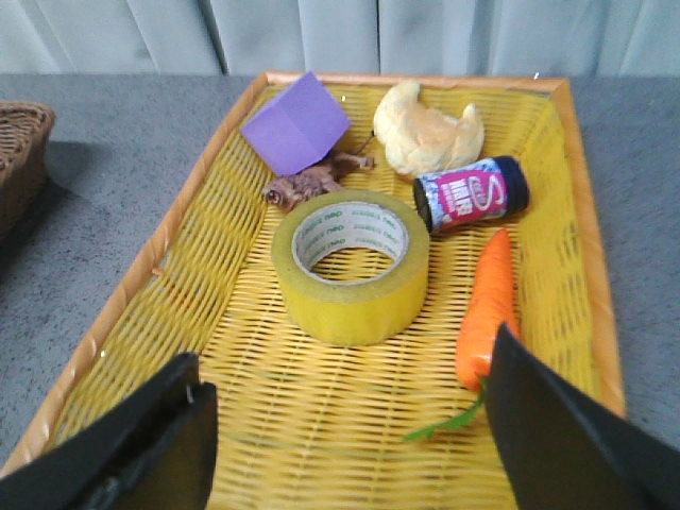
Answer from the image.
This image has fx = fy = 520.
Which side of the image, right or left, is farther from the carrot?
left
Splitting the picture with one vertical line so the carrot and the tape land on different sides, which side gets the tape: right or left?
left
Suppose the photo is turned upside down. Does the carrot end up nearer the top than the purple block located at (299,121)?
yes
